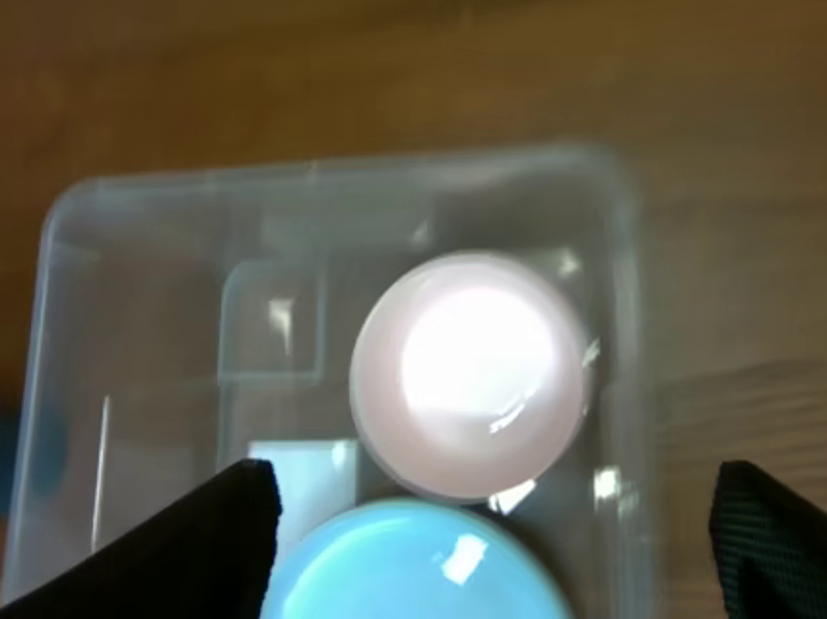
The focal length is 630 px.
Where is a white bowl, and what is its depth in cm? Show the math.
Location: (470, 375)
Edges: (381, 465), (556, 290)
Size in pixels = sqrt((556 - 381)**2 + (465 - 290)**2) = 247 px
Real size ~ 12.4 cm
Distance = focal length * real size / size in pixels = 630 * 12.4 / 247 = 31.6 cm
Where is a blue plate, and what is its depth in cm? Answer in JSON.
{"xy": [408, 559], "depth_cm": 35.2}
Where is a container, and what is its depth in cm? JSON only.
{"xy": [214, 276], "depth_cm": 41.4}
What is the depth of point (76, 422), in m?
0.31
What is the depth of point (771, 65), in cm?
38.4
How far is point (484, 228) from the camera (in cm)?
34.5
